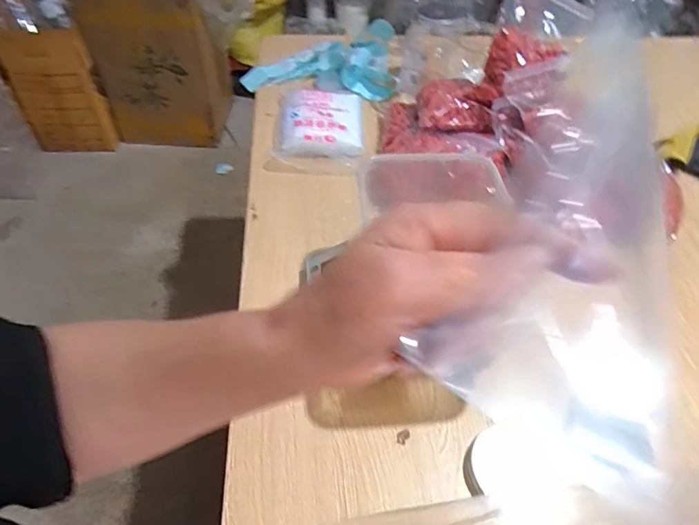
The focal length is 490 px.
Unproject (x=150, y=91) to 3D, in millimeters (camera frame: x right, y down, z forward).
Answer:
(-852, -734, 2100)

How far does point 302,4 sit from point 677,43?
4.331ft

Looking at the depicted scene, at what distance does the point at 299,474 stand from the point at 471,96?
0.616 meters

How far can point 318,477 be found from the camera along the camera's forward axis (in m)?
0.565

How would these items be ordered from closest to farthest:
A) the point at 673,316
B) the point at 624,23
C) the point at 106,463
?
the point at 106,463 < the point at 673,316 < the point at 624,23

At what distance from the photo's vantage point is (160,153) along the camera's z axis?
87.68 inches

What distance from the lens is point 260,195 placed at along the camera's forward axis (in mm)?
932

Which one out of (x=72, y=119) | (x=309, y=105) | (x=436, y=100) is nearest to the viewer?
(x=436, y=100)

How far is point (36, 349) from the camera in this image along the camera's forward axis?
28.9 cm

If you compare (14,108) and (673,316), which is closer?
(673,316)

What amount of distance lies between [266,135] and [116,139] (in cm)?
168.9

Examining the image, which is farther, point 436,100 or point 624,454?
point 436,100

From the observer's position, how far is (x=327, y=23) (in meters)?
2.010

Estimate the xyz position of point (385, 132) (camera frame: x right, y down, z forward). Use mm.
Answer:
(67, -241, 905)

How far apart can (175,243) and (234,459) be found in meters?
1.475

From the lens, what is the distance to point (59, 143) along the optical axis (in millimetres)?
2266

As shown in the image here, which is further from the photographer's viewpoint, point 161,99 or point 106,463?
point 161,99

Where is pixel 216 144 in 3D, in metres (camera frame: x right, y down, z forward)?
(-0.620, -0.549, 2.281)

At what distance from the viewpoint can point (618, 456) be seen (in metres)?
0.558

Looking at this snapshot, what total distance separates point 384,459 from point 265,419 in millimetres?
147

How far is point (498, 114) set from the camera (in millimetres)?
836

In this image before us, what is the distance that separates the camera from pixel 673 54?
1.141 meters

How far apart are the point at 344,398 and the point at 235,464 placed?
0.146 m
